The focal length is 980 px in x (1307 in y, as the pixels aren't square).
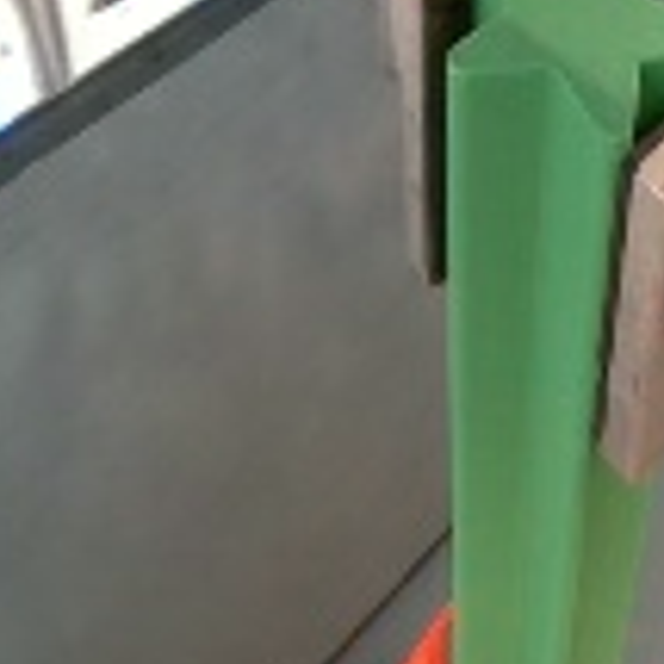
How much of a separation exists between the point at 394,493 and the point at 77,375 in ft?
0.50

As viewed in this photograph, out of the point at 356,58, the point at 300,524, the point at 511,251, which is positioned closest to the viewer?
the point at 511,251

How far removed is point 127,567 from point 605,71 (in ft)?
1.13

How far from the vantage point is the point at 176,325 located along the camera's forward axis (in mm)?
445

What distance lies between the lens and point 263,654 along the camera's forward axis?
44.6cm

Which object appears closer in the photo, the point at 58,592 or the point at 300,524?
the point at 58,592

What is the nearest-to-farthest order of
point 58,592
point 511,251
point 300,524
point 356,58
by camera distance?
point 511,251
point 58,592
point 300,524
point 356,58

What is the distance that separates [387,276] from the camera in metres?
0.49

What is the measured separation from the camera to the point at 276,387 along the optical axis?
18.13 inches

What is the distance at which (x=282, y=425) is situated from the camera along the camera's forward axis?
46.1 centimetres

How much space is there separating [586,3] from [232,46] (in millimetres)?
350

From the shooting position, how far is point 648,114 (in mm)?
124

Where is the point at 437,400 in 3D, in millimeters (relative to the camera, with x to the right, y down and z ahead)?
(54, 26, 495)

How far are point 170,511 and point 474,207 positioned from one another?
1.054 ft

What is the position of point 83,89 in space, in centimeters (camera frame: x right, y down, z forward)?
(-11.4, -8.3, 49.6)

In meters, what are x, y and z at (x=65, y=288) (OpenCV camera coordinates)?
(-0.108, -0.012, 0.428)

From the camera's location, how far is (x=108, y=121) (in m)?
0.44

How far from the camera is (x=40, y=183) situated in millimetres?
428

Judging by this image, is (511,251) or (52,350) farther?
(52,350)

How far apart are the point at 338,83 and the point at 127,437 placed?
0.16 metres

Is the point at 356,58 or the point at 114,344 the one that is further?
the point at 356,58

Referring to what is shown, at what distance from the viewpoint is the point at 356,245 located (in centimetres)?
48.4
